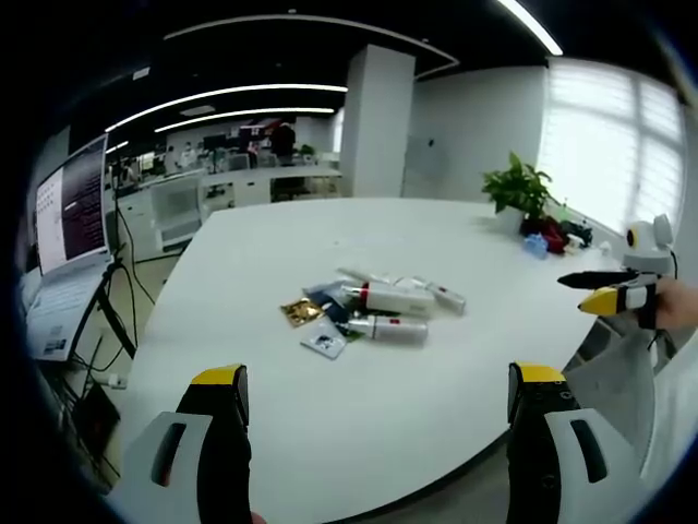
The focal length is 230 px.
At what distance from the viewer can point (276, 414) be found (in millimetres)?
217

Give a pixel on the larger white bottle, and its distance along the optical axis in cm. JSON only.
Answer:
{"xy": [395, 297], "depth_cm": 39.0}

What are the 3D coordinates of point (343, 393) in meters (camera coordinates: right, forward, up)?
(-0.035, 0.259, -0.156)

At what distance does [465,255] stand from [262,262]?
56.9 cm

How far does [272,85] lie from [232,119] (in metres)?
1.707

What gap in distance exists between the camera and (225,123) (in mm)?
4019

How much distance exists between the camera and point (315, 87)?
3.575m

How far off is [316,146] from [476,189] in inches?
182.81

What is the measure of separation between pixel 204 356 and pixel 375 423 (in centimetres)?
26.4

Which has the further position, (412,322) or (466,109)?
(466,109)

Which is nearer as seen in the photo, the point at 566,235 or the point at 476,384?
the point at 476,384

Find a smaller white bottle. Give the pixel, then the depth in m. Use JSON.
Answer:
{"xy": [387, 328], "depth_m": 0.337}

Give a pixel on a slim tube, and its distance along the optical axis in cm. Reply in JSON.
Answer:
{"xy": [445, 295], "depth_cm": 41.8}

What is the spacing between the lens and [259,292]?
423mm

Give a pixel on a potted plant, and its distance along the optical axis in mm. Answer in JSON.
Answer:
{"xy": [519, 188], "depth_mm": 866}

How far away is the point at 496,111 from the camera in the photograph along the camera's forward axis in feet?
6.270

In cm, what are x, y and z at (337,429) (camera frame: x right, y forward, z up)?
(-3.8, 21.3, -18.1)

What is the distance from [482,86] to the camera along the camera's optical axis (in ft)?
6.282

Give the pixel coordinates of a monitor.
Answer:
[70,207]

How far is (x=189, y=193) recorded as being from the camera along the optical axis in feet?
4.409

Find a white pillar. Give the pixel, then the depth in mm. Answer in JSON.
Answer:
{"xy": [376, 119], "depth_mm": 2405}

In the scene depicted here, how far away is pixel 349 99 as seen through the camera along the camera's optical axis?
2453mm

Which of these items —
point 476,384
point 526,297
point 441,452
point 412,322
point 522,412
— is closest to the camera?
point 522,412
